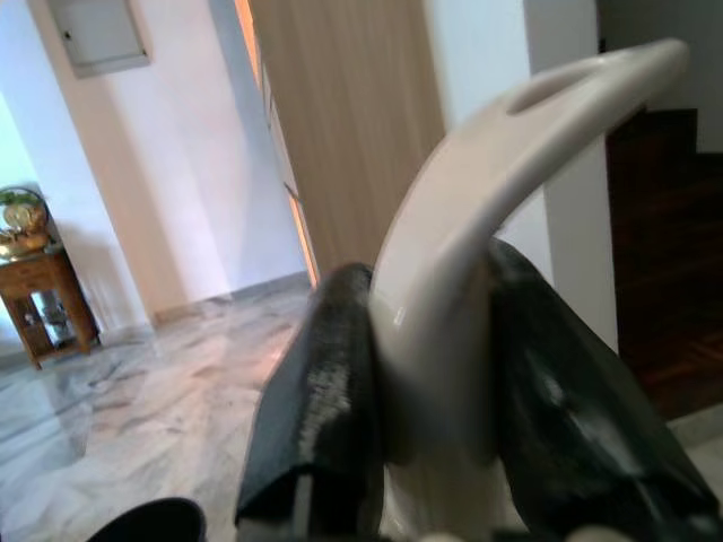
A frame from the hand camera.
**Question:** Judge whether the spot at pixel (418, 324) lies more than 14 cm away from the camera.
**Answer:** No.

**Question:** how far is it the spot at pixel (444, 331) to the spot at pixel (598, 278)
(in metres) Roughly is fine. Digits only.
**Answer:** 0.95

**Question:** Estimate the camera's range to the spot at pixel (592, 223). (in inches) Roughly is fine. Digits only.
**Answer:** 34

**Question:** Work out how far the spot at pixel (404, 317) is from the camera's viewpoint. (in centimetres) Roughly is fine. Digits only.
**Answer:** 6

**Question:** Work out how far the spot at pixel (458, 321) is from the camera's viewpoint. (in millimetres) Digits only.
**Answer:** 62

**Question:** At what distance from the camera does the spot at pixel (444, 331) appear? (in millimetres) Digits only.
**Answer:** 62

